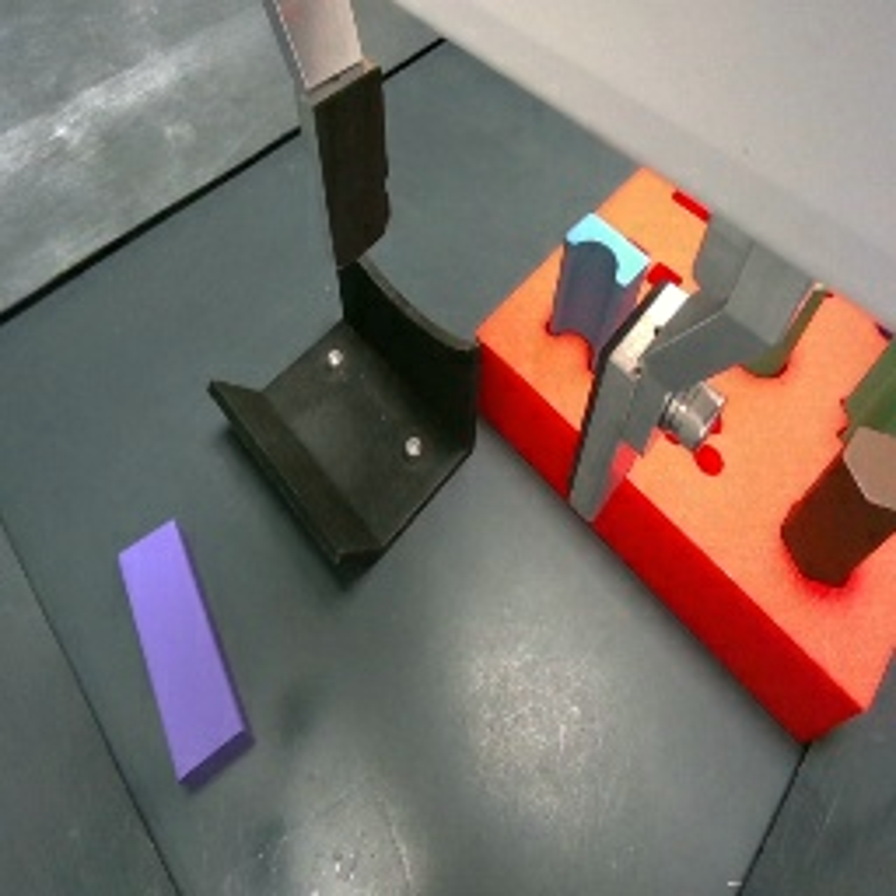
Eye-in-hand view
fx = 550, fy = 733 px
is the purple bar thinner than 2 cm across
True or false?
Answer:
false
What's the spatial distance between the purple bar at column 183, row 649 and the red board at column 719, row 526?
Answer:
26.8 cm
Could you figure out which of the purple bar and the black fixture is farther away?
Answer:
the black fixture
